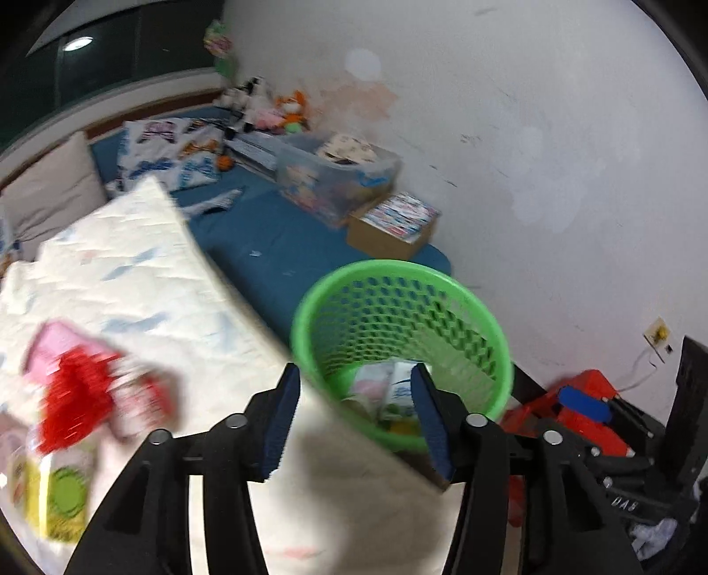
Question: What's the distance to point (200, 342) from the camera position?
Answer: 217 millimeters

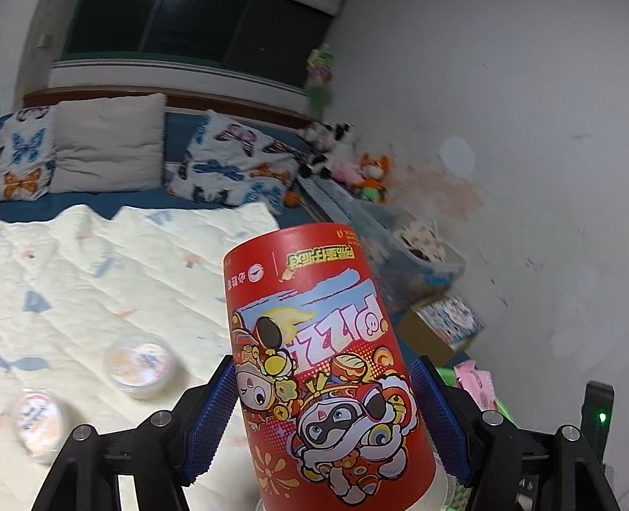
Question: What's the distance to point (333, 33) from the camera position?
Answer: 1881 millimeters

